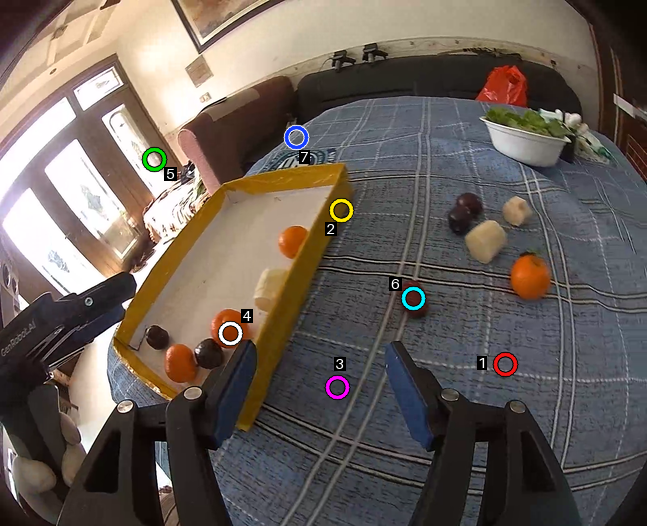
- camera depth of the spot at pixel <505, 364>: 0.131 m
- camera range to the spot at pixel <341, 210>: 0.277 m
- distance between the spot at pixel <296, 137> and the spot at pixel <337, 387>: 0.557 m
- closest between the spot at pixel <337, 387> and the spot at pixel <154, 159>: The spot at pixel <337, 387>
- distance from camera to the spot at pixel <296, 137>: 0.528 m
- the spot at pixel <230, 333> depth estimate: 0.198 m
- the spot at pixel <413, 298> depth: 0.178 m
